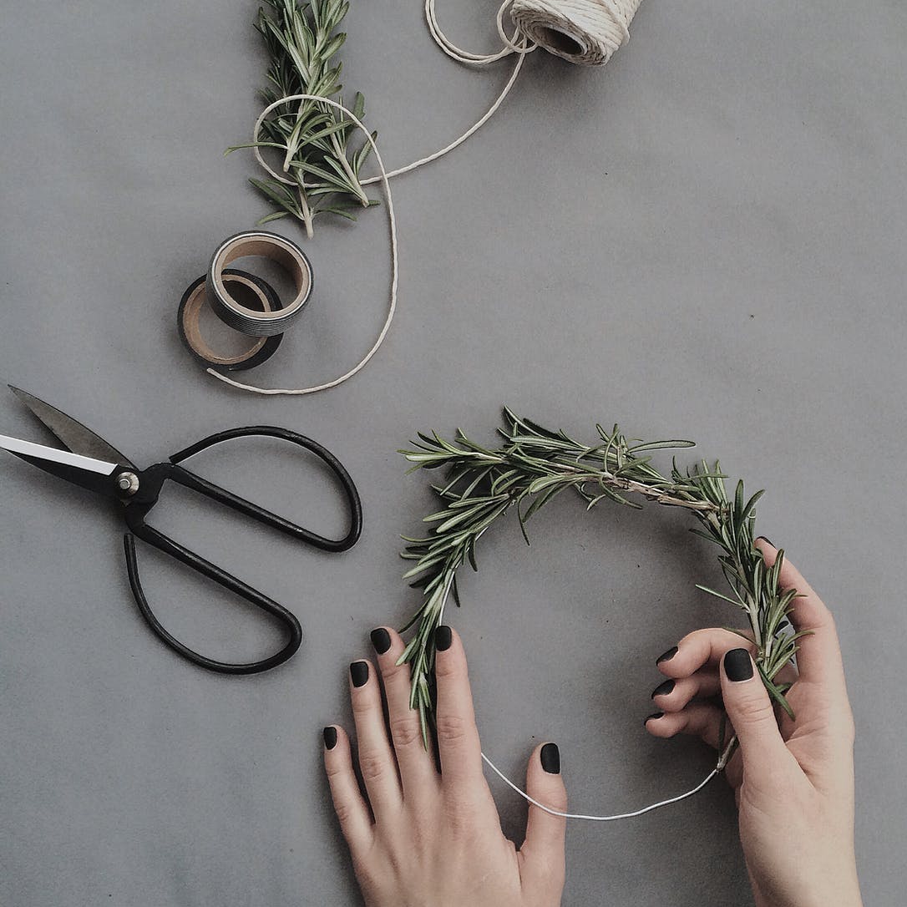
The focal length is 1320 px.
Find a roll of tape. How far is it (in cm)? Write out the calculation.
Location: (195, 327)
Edges: (190, 352), (270, 285)
Apparent size = sqrt((270 - 190)^2 + (352 - 285)^2) = 104 px
True size ≈ 4.9 cm
Distance = focal length * true size / apparent size = 1320 * 4.9 / 104 = 62.2 cm
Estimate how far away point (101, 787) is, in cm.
60.1
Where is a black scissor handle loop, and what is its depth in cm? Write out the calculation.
Location: (255, 508)
Edges: (175, 453), (361, 515)
Apparent size = sqrt((361 - 175)^2 + (515 - 453)^2) = 196 px
True size ≈ 9.0 cm
Distance = focal length * true size / apparent size = 1320 * 9.0 / 196 = 60.6 cm
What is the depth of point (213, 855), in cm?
60.1
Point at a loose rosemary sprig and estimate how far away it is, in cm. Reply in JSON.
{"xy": [303, 21], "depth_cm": 62.5}
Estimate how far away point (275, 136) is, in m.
0.630
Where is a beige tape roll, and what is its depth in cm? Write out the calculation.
Location: (266, 252)
Edges: (237, 329), (281, 235)
Apparent size = sqrt((281 - 237)^2 + (329 - 235)^2) = 104 px
True size ≈ 4.7 cm
Distance = focal length * true size / apparent size = 1320 * 4.7 / 104 = 59.7 cm
